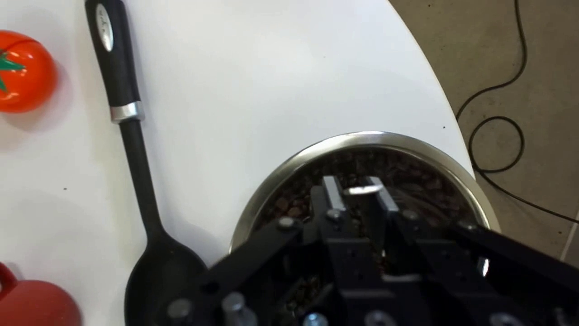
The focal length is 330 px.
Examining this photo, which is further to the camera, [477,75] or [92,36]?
[477,75]

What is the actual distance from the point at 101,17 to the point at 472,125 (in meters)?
1.173

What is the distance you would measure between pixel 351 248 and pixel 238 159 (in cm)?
20.3

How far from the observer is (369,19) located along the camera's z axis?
0.299m

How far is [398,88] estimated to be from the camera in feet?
0.996

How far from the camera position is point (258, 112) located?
29.1cm

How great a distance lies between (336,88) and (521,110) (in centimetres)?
114.9

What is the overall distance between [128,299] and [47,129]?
15.3 cm

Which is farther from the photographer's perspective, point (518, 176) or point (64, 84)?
point (518, 176)

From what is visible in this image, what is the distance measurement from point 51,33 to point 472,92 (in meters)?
1.194

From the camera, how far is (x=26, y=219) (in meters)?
0.273

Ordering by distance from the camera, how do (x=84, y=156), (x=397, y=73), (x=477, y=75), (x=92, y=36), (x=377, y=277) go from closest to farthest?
1. (x=377, y=277)
2. (x=92, y=36)
3. (x=84, y=156)
4. (x=397, y=73)
5. (x=477, y=75)

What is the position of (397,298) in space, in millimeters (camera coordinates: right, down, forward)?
(26, 33, 81)

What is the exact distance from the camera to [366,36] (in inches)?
11.77

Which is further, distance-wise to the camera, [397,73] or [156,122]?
[397,73]

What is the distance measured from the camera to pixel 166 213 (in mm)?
285

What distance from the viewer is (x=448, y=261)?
0.096 metres

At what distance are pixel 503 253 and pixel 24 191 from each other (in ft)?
1.082

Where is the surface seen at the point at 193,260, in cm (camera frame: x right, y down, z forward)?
(-7.6, 7.8, 26.7)

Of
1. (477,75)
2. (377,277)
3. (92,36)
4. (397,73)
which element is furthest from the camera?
(477,75)

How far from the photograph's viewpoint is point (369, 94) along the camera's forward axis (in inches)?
11.84

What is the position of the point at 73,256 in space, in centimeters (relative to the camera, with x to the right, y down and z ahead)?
(-18.0, 7.8, 27.8)

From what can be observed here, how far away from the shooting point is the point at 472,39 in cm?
111.7
